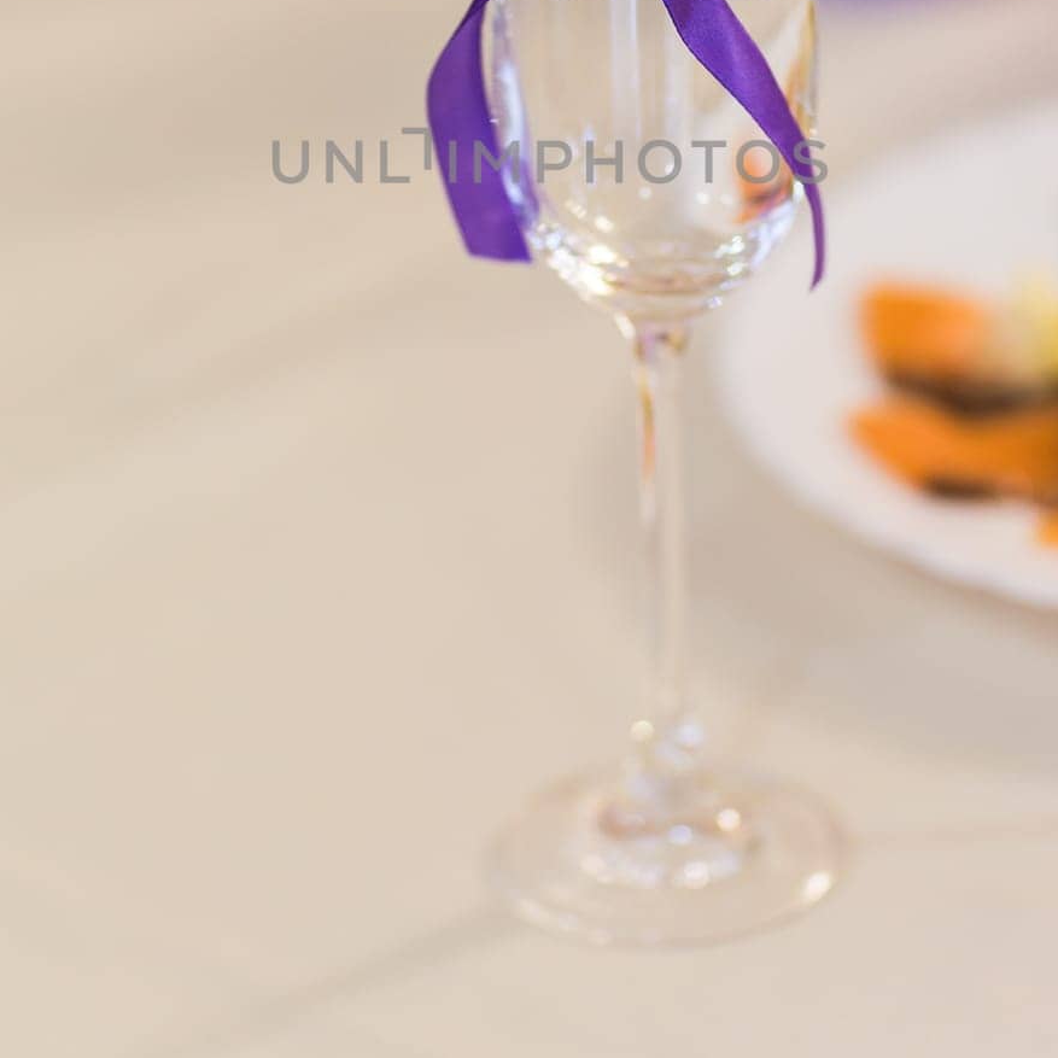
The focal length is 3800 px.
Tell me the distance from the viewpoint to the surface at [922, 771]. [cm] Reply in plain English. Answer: The surface at [922, 771] has a depth from the camera of 65.2 cm.
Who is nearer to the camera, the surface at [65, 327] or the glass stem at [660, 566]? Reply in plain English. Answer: Of the two, the surface at [65, 327] and the glass stem at [660, 566], the one nearest the camera is the glass stem at [660, 566].
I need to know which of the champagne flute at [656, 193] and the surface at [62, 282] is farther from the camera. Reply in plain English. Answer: From the camera's viewpoint, the farther of the champagne flute at [656, 193] and the surface at [62, 282] is the surface at [62, 282].
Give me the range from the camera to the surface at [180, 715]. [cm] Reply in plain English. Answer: Relative to the camera, the surface at [180, 715] sits at a depth of 67.7 cm.
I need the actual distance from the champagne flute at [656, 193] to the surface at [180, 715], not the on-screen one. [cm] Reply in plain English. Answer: distance from the champagne flute at [656, 193] to the surface at [180, 715] is roughly 14.8 cm
